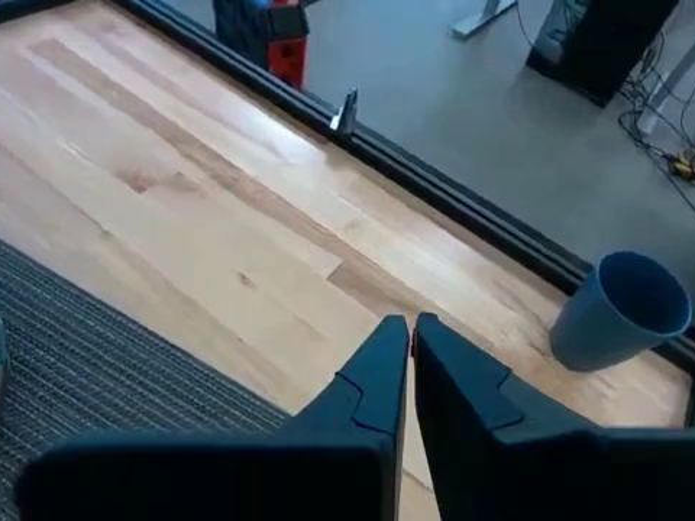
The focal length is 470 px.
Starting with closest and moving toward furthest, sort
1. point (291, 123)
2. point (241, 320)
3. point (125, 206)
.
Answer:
point (241, 320) → point (125, 206) → point (291, 123)

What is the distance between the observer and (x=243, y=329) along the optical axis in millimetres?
400

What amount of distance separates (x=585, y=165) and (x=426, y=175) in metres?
1.85

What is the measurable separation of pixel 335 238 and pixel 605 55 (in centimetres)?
240.8

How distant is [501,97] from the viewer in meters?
2.27

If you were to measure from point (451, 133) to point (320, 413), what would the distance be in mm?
2100

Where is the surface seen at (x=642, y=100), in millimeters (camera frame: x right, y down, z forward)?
(1588, -862, 2426)

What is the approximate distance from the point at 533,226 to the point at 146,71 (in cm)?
154.2

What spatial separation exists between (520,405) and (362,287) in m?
0.38

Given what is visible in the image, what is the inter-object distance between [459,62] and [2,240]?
7.810ft

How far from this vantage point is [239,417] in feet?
1.18

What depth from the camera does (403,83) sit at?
7.190ft

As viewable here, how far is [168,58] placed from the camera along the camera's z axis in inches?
23.64

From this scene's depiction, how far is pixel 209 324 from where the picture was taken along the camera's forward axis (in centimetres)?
39.9

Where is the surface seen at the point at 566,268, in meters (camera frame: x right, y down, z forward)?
(0.229, 0.008, 0.477)

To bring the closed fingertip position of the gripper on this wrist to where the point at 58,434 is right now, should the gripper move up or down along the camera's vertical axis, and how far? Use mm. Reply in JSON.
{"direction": "down", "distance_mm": 102}

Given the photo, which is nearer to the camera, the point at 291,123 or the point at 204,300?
the point at 204,300

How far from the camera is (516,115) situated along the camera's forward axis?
219.8cm

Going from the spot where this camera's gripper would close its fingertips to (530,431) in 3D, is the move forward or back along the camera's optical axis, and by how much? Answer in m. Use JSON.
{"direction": "back", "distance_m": 0.052}

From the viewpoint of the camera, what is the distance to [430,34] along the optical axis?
8.232 ft

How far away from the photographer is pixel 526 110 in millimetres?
2236

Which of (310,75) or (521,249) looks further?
(310,75)

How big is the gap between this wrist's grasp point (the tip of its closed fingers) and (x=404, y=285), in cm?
34.4

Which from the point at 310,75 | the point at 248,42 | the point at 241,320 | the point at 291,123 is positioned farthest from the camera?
the point at 310,75

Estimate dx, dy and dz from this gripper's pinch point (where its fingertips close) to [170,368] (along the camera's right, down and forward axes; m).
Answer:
(-0.154, 0.065, 0.264)

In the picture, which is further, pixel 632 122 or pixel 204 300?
pixel 632 122

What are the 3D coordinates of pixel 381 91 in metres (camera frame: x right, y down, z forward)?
(0.156, -0.762, 2.123)
